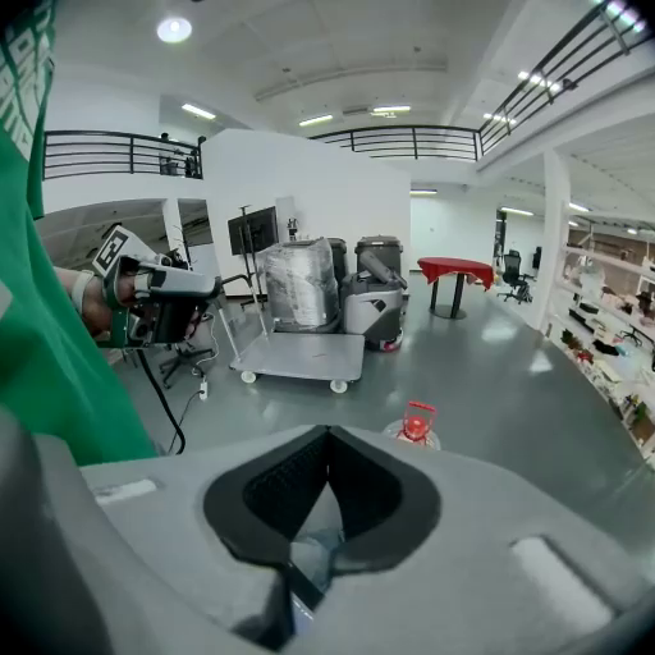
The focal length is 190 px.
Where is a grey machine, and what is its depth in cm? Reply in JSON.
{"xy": [371, 292], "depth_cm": 163.4}
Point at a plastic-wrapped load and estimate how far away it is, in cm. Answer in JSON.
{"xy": [303, 292], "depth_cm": 185.7}
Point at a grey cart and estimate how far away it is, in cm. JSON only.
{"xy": [331, 358], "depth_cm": 152.3}
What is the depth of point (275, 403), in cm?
138.5
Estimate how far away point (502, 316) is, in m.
2.346
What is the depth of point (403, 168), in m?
3.369
